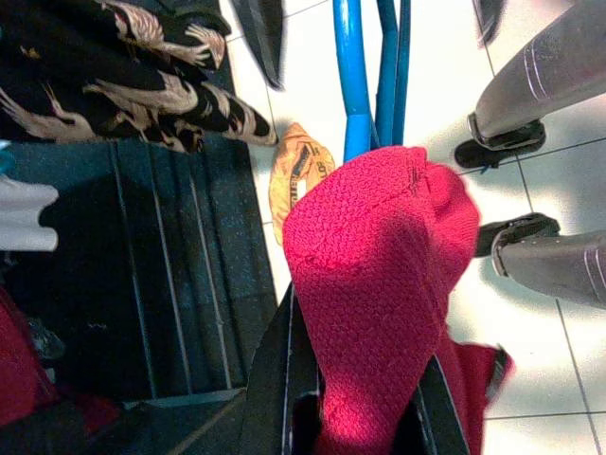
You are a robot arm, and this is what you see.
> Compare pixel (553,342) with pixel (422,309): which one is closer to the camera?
That would be pixel (422,309).
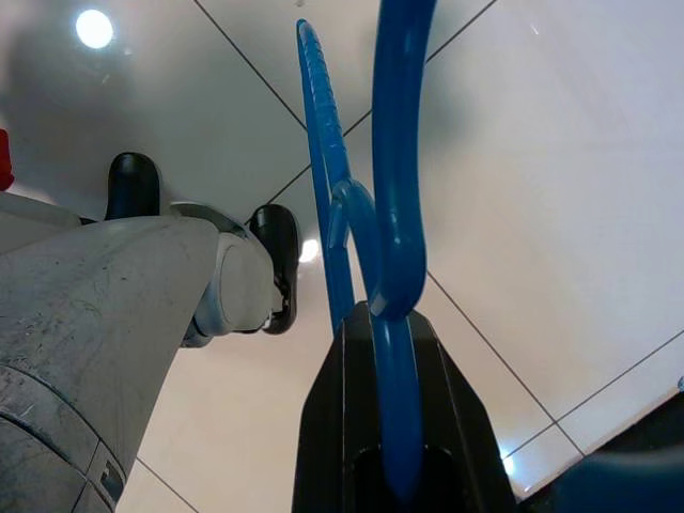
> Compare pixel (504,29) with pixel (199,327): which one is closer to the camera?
That would be pixel (199,327).
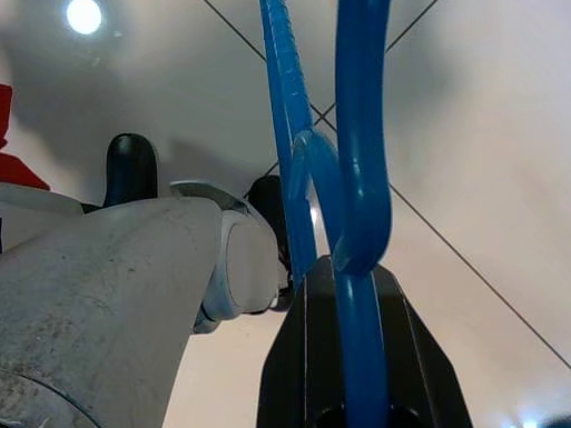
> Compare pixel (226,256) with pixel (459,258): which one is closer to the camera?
That would be pixel (226,256).
